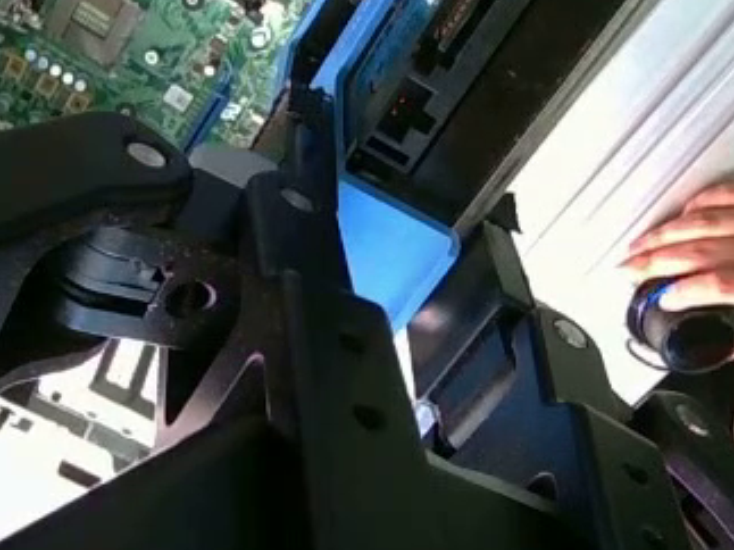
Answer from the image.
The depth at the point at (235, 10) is 452 mm.
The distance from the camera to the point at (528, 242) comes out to 546 mm.
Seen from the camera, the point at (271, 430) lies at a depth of 84 mm.
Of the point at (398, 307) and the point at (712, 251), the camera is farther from the point at (712, 251).
